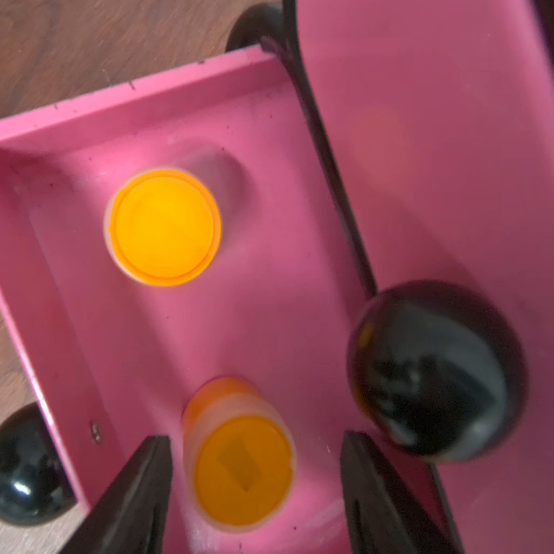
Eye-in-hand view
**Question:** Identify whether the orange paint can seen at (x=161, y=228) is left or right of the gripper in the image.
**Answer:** left

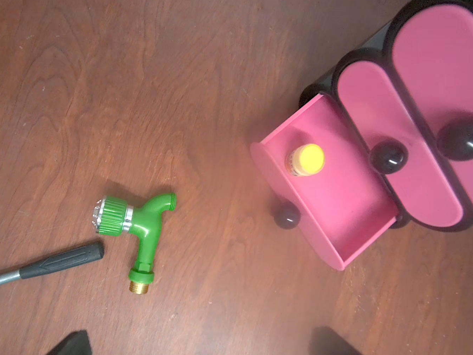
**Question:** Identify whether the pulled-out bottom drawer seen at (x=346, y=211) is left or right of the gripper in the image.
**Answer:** right

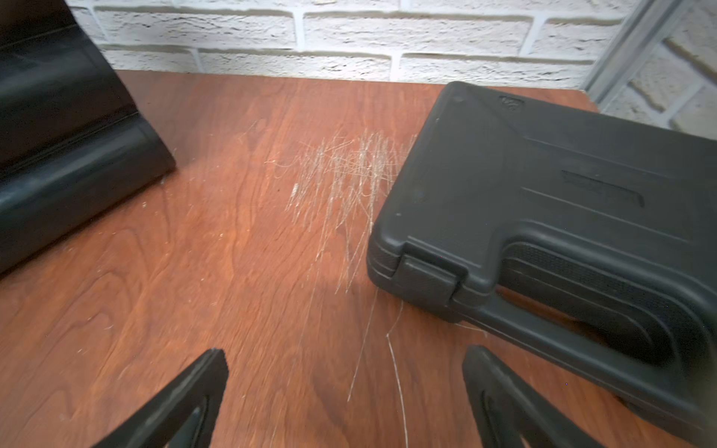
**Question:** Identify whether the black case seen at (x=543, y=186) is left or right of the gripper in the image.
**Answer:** right

